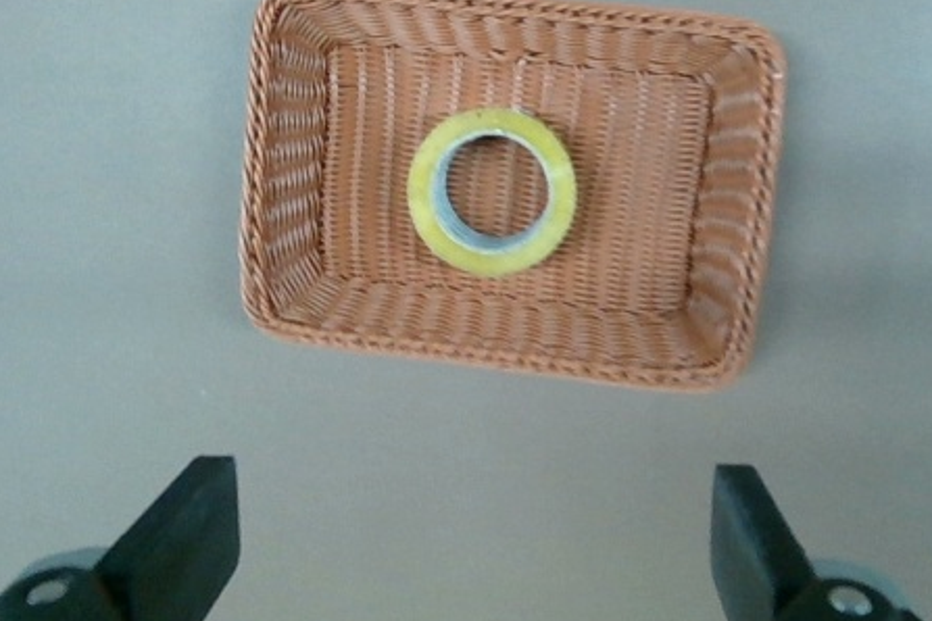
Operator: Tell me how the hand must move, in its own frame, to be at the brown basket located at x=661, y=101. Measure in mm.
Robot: 104 to the right, then 98 up, then 418 forward
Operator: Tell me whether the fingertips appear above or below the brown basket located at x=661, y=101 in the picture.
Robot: below
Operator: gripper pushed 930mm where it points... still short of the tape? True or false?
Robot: false
